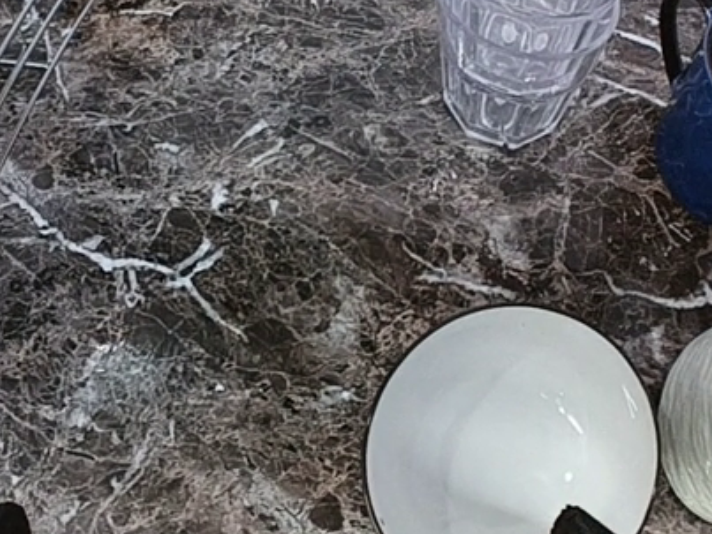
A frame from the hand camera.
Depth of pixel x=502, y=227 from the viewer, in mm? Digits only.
298
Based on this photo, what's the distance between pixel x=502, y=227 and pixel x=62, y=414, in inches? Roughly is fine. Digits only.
10
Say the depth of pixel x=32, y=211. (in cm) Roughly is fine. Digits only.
32
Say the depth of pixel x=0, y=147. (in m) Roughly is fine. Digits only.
0.34
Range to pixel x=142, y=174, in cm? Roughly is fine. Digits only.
32
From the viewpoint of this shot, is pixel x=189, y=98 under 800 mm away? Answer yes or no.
Yes
